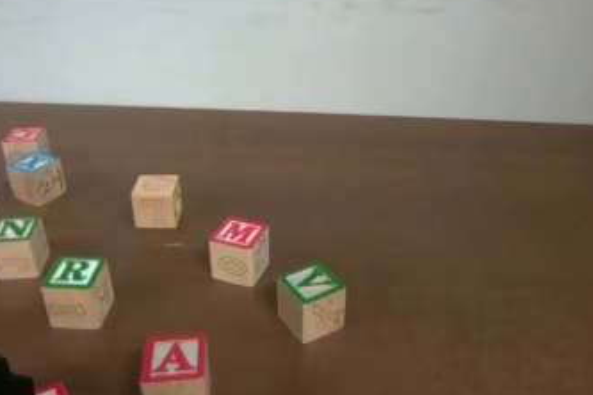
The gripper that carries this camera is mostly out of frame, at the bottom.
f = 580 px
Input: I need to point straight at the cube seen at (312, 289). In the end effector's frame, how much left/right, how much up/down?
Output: It's 7 millimetres right and 123 millimetres down in the gripper's frame.
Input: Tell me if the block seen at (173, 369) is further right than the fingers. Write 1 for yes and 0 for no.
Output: 0
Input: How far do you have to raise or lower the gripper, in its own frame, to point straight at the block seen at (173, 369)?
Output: Move 128 millimetres down.
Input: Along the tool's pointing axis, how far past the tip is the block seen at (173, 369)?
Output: Looks like 142 millimetres.
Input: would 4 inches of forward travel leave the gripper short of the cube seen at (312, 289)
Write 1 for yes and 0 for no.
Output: 1
